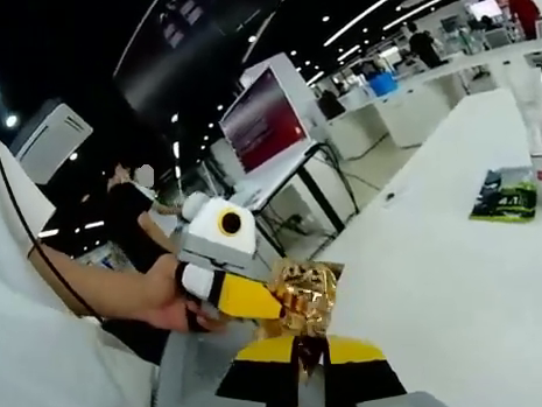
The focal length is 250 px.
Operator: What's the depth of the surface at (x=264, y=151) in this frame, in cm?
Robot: 74.1 centimetres
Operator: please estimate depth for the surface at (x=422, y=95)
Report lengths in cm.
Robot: 214.4 centimetres
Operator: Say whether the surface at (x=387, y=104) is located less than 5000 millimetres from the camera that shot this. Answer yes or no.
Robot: yes
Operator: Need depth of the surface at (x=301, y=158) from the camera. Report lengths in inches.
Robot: 22.4 inches
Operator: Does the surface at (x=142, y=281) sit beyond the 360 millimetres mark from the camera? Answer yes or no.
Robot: no
